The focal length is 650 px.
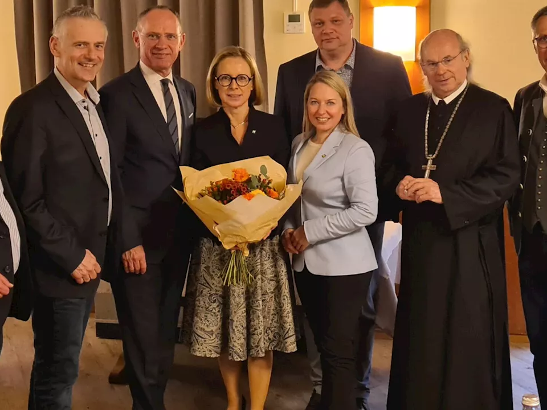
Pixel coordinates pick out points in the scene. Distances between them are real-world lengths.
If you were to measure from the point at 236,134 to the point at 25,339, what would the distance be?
229 centimetres

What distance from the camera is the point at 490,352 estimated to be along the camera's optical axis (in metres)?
2.47

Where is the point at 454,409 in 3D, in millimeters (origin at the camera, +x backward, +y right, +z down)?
(-2493, 682, 771)

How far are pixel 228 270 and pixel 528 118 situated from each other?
126 centimetres

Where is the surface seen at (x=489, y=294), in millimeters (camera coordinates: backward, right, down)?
(-2440, 797, 329)

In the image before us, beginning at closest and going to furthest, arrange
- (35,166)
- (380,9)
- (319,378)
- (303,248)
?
(35,166)
(303,248)
(319,378)
(380,9)

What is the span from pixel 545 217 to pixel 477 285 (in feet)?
1.12

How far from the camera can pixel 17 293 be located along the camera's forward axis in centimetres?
209

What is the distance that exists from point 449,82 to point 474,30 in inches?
73.9

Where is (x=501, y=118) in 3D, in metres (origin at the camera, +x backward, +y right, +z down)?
(-2.40, 0.83, -0.31)

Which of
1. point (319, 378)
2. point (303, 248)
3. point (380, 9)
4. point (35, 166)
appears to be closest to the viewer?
point (35, 166)

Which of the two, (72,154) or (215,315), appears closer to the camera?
(72,154)

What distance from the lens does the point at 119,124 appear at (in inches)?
98.0

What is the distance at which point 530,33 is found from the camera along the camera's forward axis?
3.89 meters

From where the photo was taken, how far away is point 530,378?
338 cm

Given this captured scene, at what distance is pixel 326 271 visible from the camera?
8.18 feet

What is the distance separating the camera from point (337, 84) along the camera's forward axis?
99.4 inches

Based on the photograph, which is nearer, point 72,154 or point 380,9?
point 72,154

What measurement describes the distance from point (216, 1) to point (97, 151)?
2.18 metres

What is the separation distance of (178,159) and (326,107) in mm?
612

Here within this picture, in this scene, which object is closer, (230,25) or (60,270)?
(60,270)

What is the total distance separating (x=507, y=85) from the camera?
402 centimetres

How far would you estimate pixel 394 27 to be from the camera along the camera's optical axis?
13.3ft
